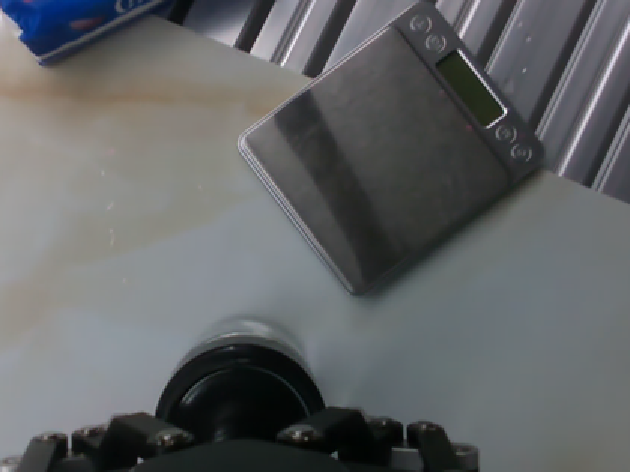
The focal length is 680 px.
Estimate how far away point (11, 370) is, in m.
0.364
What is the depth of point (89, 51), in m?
0.371
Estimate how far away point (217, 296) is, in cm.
36.2
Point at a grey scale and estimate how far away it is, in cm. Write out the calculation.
Location: (394, 137)
Edge pixels: (295, 224), (487, 77)
Apparent size = √((487 - 295)² + (224 - 77)²) = 242 px
Actual size ≈ 12.6 cm
Depth = focal length × actual size / apparent size = 680 × 12.6 / 242 = 35.4 cm
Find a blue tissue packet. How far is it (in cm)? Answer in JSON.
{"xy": [101, 0], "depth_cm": 33.4}
